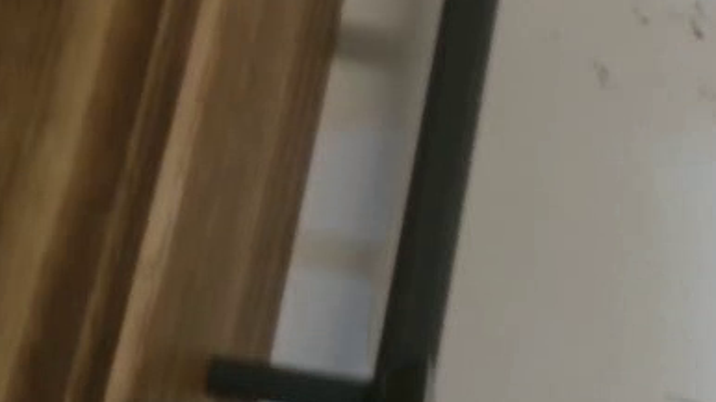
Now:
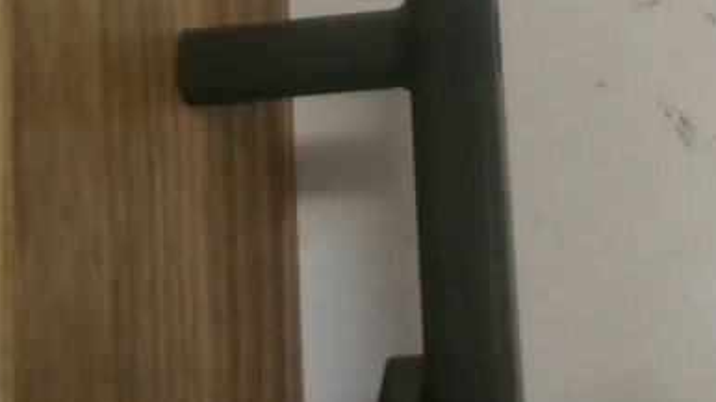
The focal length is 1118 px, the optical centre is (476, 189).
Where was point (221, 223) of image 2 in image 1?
[301, 35]
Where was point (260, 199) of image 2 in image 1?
[318, 41]
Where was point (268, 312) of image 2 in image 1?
[305, 114]
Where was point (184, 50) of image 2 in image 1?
out of view
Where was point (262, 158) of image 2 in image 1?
[324, 17]
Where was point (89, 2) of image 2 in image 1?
out of view
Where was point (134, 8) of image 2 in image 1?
out of view
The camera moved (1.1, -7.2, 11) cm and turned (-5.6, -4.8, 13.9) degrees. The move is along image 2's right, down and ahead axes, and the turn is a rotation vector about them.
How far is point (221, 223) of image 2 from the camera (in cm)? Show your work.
Same point in image 1: (301, 35)
Lens distortion: small
Corrected for the turn = (301, 35) rotated by (5.6, 4.8, -13.9) degrees = (348, -39)
Parallax in y = -39 - 223 = -262 px
Pixels from centre = -39 - 189 = -228 px
Depth = (focal length × move down - pixels from centre × move ahead) / parallax = (1118 × (-7.2) - (-228) × 11) / (-262) = (-8049.6 - (-2508)) / (-262) = -5541.6 / (-262) = 21.2 cm
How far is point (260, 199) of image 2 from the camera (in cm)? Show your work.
Same point in image 1: (318, 41)
Lens distortion: small
Corrected for the turn = (318, 41) rotated by (5.6, 4.8, -13.9) degrees = (366, -37)
Parallax in y = -37 - 199 = -236 px
Pixels from centre = -37 - 189 = -226 px
Depth = (focal length × move down - pixels from centre × move ahead) / parallax = (1118 × (-7.2) - (-226) × 11) / (-236) = (-8049.6 - (-2486)) / (-236) = -5563.6 / (-236) = 23.6 cm
